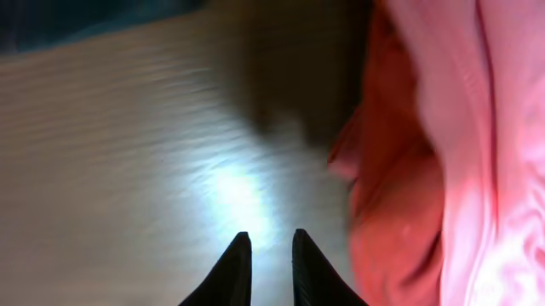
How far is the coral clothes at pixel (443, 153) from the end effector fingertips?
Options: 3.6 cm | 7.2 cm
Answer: 7.2 cm
